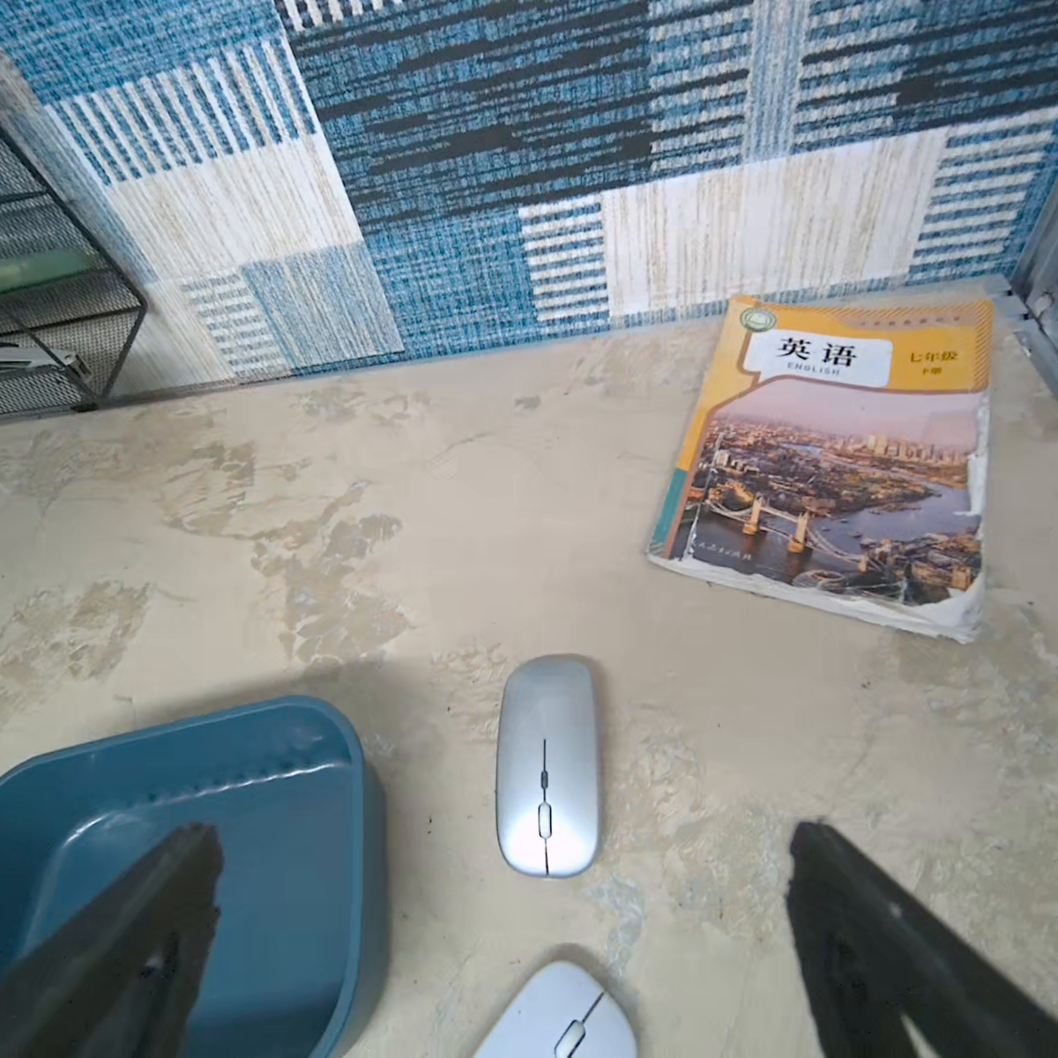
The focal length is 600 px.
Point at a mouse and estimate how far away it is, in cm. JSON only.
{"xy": [545, 740], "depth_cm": 33.9}
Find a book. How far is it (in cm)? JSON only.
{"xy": [822, 504], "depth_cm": 38.8}
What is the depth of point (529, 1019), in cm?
28.0
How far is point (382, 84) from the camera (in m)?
0.45
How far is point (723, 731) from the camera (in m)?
0.34
